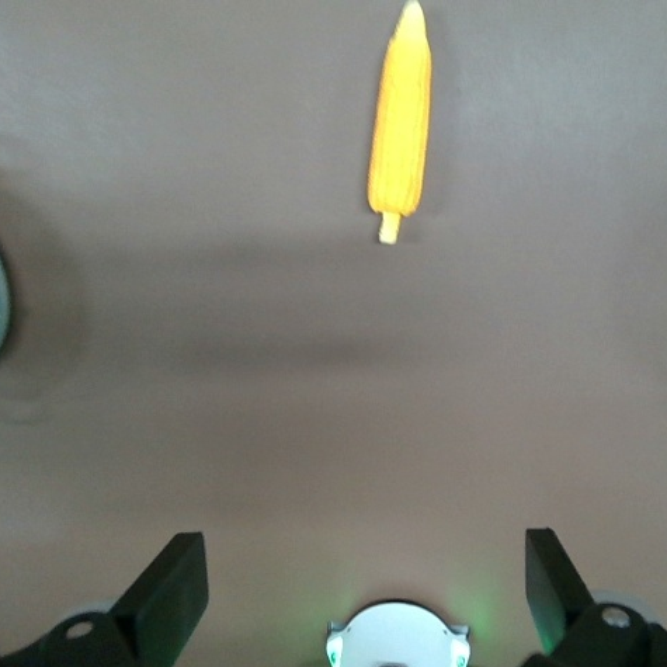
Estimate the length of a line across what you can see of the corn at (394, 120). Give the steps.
Real size ≈ 4.5 cm
Endpoints: (377, 119), (427, 124)
Apparent size = √((427 - 377)² + (124 - 119)²) = 50 px
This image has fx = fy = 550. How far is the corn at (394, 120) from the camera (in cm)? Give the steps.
Distance from the camera = focal length · real size / apparent size = 550 · 4.5 / 50 = 49.5 cm
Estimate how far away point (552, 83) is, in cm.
49.9
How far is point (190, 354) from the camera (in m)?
0.60
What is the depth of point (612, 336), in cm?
56.7
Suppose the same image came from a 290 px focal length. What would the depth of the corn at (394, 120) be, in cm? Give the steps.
Distance from the camera = focal length · real size / apparent size = 290 · 4.5 / 50 = 26.1 cm
